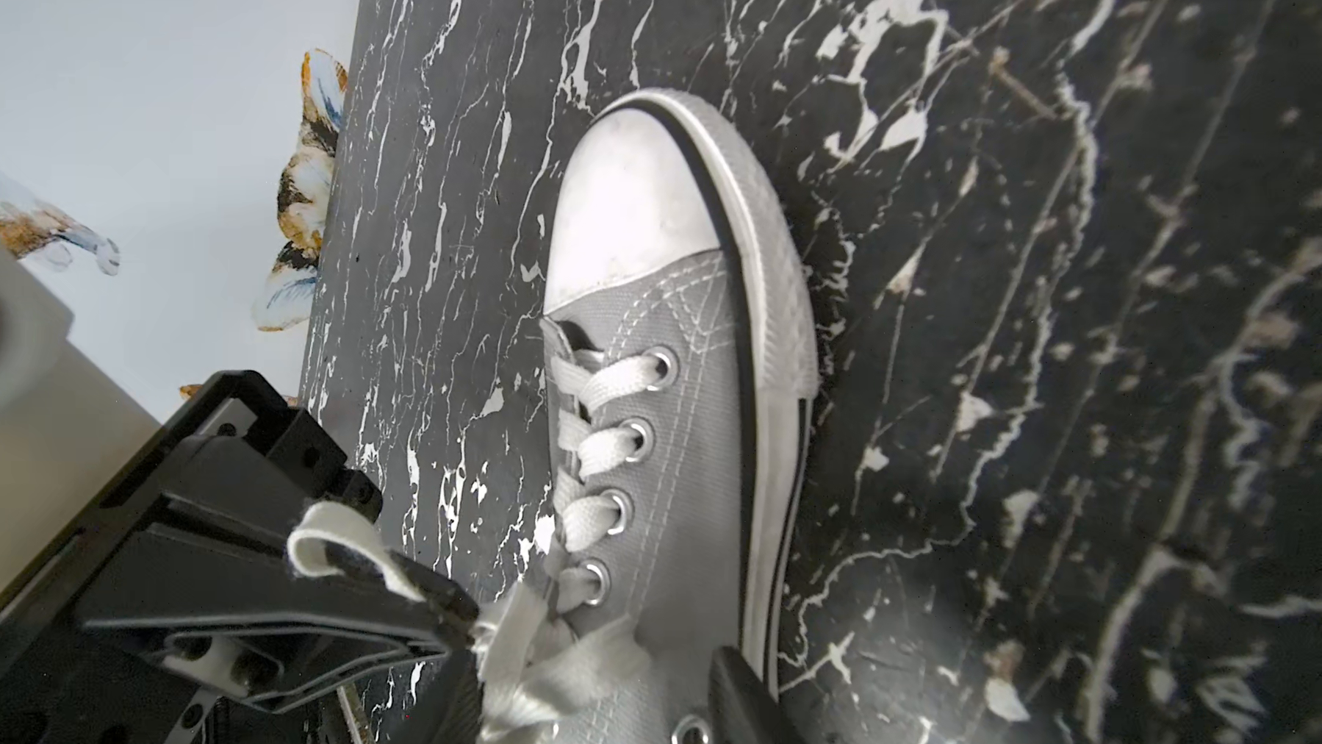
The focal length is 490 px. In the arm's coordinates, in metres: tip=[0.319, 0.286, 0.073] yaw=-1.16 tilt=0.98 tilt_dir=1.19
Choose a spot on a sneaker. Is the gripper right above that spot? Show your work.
Sneaker: at (677, 312)
Spot straight below the gripper: (622, 676)
Gap right in the image ≈ 0.003 m
Gap up in the image ≈ 0.070 m
Image right, in the arm's axes = (cos(yaw), sin(yaw)) = (cos(-1.16), sin(-1.16)) = (0.399, -0.917)
Image up, in the arm's axes = (-sin(yaw), cos(yaw)) = (0.917, 0.399)
Move = gap right × image right + gap up × image up = 0.003 × (0.399, -0.917) + 0.070 × (0.917, 0.399) = (0.065, 0.025) m
Goal = tip + move = (0.319, 0.286) + (0.065, 0.025) = (0.384, 0.311) m
Distance to move = √(0.065² + 0.025²) = 0.070 m
Lined up (within 0.02 m)? 0.070 ≥ 0.02, so no
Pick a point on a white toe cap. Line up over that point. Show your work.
White toe cap: at (633, 217)
Spot straight below the gripper: (622, 676)
Gap right in the image ≈ -0.006 m (measured parallel to the ground, though from here the point appears right of the landing spot)
Gap up in the image ≈ 0.095 m
Image right, in the arm's axes = (cos(yaw), sin(yaw)) = (cos(-1.16), sin(-1.16)) = (0.399, -0.917)
Image up, in the arm's axes = (-sin(yaw), cos(yaw)) = (0.917, 0.399)
Move = gap right × image right + gap up × image up = -0.006 × (0.399, -0.917) + 0.095 × (0.917, 0.399) = (0.085, 0.043) m
Goal = tip + move = (0.319, 0.286) + (0.085, 0.043) = (0.404, 0.329) m
Distance to move = √(0.085² + 0.043²) = 0.095 m
Lined up to begin with (within 0.02 m)? 0.095 ≥ 0.02, so no
